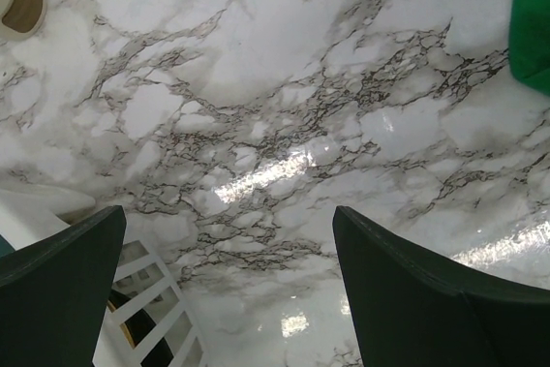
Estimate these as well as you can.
Is the gripper going to be short of the green cloth at x=529, y=31 even after moving 0.4 meters in the direction it points? Nope.
How far must the arm move sideways so the gripper is aligned with the green cloth at x=529, y=31, in m? Round it. 0.21 meters right.
